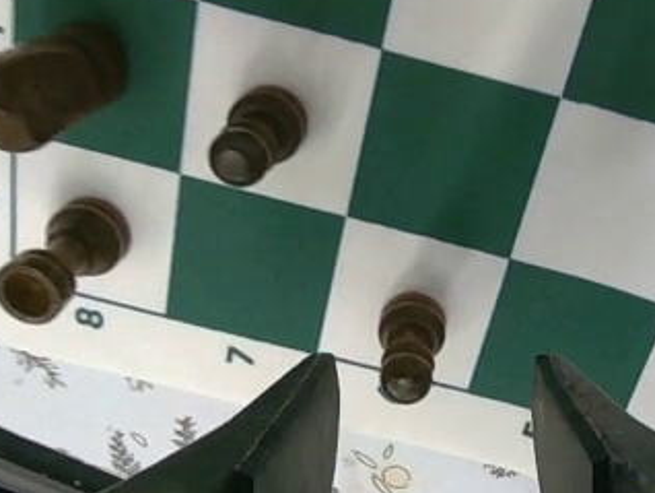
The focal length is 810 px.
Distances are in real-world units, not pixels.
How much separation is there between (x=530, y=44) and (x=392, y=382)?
0.073m

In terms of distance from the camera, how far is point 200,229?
187mm

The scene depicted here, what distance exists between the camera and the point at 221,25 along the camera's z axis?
166 millimetres

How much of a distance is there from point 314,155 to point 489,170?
1.46 inches

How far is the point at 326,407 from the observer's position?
5.53 inches

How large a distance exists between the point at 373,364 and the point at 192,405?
0.163 feet

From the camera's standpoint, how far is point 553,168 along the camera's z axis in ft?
0.541

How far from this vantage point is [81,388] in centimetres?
21.4

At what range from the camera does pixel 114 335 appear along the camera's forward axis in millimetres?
203

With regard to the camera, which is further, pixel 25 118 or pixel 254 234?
pixel 254 234

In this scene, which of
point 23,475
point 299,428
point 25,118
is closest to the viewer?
point 299,428

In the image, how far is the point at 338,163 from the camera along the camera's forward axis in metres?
0.174

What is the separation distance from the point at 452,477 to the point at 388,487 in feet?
0.057

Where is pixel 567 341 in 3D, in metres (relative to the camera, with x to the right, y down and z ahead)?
(0.055, 0.022, 0.181)

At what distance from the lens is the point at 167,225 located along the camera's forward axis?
188mm

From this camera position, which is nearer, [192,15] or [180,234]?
[192,15]

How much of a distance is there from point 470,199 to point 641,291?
0.044 metres

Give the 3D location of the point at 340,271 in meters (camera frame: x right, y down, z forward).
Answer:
(0.003, 0.006, 0.184)

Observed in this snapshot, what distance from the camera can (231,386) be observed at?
204 mm

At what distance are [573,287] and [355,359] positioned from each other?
0.179 ft

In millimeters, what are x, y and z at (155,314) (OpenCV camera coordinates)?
(-40, 16, 198)

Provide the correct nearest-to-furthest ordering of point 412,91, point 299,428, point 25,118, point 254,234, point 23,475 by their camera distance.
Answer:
point 299,428, point 25,118, point 412,91, point 254,234, point 23,475

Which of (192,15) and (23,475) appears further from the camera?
(23,475)
